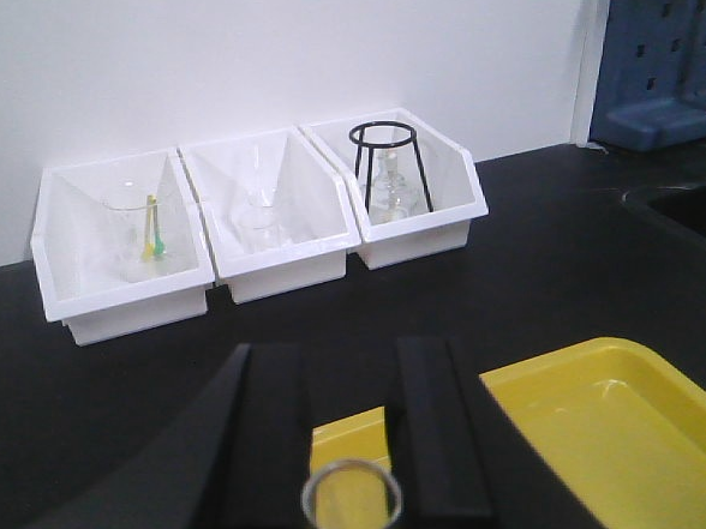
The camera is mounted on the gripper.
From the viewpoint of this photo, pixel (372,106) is 81cm away.
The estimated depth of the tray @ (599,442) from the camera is 47cm.
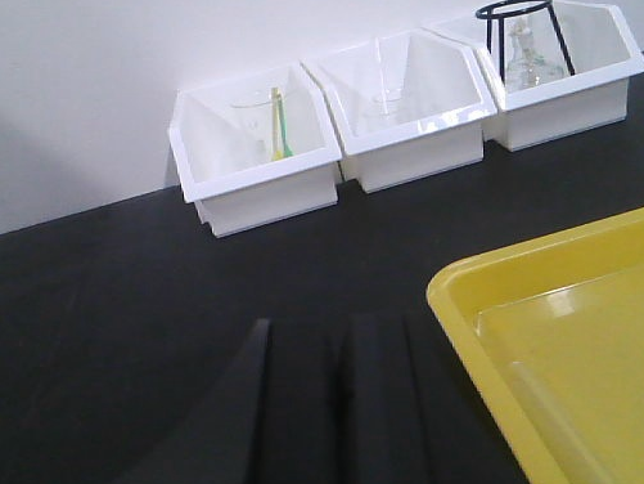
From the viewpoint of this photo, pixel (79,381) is 47cm away.
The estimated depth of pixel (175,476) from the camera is 7cm.
